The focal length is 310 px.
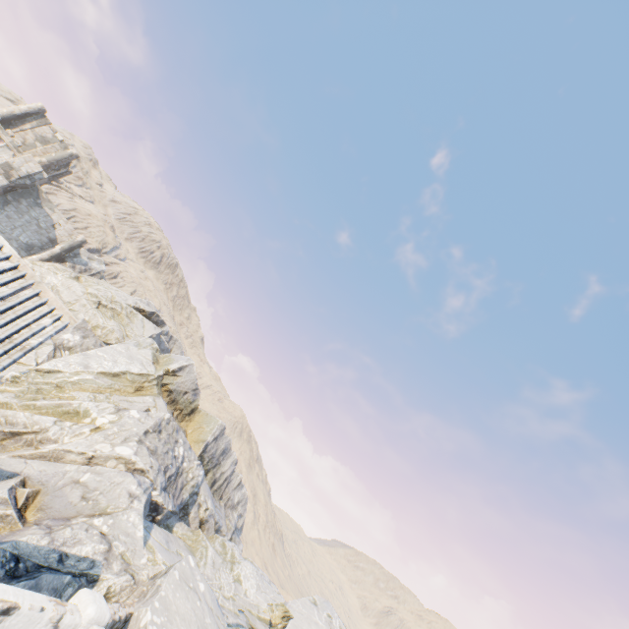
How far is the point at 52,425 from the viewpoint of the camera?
14688 millimetres

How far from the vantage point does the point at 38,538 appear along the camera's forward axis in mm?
9422

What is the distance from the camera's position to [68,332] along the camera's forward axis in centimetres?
2538

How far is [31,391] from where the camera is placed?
66.6 feet

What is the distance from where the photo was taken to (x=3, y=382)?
19703 mm

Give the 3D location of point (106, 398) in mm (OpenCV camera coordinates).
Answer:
(-14541, 5878, 22000)

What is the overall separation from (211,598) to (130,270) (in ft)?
247

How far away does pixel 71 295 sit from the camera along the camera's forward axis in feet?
98.9

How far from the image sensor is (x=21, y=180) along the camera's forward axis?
2856cm

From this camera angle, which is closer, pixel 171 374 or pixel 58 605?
pixel 58 605

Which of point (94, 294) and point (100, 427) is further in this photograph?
point (94, 294)

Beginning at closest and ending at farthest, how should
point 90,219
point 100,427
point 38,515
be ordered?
point 38,515 < point 100,427 < point 90,219

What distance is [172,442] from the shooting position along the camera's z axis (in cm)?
1947

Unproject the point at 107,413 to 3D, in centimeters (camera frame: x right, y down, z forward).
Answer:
(-1105, 528, 1680)

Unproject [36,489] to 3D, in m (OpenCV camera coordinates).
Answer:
(-10.21, 6.45, 11.56)

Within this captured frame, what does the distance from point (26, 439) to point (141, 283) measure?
219 ft

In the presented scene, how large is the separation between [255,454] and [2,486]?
75022 millimetres

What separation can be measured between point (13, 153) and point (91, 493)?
32.3 metres

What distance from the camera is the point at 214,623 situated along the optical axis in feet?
32.1

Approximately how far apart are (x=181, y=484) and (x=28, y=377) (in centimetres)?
1233

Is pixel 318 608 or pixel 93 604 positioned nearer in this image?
pixel 93 604

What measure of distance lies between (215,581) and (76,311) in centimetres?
2544

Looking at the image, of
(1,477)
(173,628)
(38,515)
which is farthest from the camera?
(1,477)
